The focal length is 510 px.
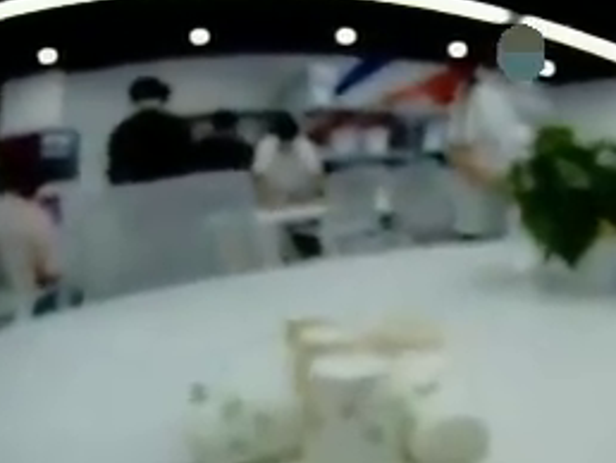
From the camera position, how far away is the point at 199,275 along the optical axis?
1.214 meters

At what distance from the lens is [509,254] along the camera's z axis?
49.28 inches

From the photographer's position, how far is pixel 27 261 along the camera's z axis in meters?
1.928

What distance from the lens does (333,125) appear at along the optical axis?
18.668 feet

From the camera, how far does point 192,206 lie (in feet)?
4.075

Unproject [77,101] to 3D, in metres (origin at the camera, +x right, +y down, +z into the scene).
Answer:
(-2.401, -1.486, 4.833)

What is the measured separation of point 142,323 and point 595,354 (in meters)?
0.715

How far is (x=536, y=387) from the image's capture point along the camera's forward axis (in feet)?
1.457

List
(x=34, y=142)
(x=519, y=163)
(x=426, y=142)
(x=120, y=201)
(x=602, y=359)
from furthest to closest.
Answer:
(x=426, y=142), (x=34, y=142), (x=120, y=201), (x=519, y=163), (x=602, y=359)

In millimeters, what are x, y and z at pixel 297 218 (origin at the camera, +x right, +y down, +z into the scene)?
(-66, -82, 3140)

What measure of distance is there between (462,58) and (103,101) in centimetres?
429.0

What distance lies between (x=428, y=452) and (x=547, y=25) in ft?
17.381

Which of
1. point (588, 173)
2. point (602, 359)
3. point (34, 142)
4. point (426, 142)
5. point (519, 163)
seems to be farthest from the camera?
point (426, 142)

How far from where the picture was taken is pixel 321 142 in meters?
5.644

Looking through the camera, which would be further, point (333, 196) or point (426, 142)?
point (426, 142)

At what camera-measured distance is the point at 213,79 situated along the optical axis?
5.293 metres

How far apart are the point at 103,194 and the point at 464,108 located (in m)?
1.167

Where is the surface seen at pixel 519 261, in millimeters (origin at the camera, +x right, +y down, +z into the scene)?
(494, 56, 1129)

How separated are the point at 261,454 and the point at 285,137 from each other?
4352mm

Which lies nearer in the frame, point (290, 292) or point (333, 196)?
point (290, 292)

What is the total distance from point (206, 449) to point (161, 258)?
90.2 cm

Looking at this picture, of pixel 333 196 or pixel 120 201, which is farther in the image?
pixel 333 196

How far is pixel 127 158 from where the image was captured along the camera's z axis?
2.500m
